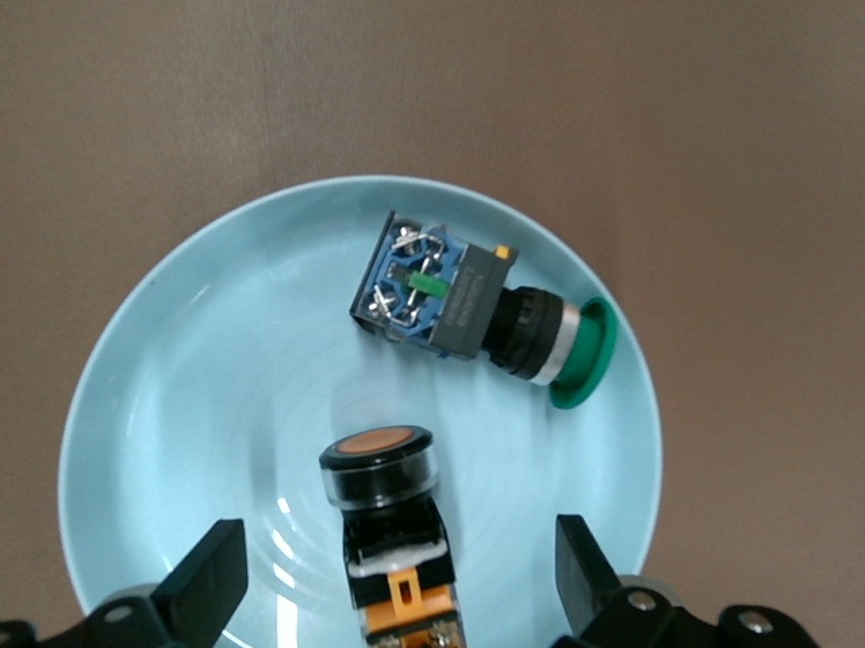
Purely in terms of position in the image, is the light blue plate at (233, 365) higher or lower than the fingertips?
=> Higher.
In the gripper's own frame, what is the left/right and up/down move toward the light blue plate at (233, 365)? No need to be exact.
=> Left: 55 millimetres, up: 50 millimetres.
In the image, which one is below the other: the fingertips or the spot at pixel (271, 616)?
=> The spot at pixel (271, 616).
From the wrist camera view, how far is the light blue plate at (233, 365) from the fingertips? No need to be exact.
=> Approximately 75 millimetres.
